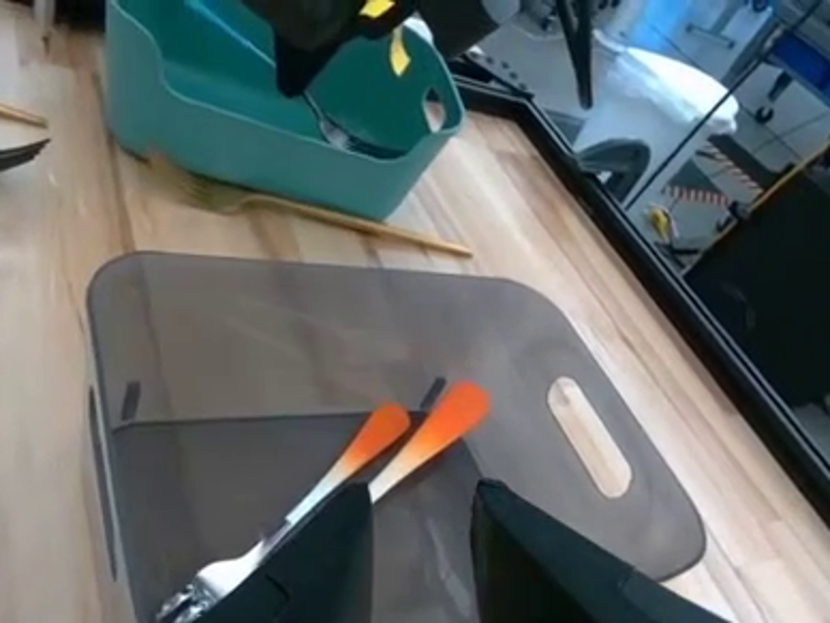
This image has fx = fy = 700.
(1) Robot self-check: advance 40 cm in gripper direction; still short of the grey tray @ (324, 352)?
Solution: No
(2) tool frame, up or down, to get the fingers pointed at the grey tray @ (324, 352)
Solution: Down
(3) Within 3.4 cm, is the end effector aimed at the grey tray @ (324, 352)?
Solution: No
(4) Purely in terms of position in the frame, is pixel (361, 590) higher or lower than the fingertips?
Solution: Lower
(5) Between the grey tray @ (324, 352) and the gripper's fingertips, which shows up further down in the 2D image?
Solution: The gripper's fingertips
